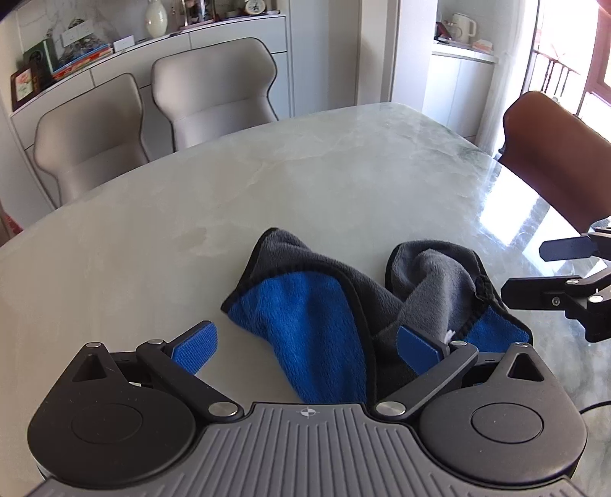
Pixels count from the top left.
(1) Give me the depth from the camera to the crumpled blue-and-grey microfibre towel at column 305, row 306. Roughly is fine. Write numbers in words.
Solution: twenty-four centimetres
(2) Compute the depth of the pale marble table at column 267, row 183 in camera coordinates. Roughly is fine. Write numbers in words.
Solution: thirty-five centimetres
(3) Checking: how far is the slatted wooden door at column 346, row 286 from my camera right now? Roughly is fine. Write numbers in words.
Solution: no slatted wooden door in view
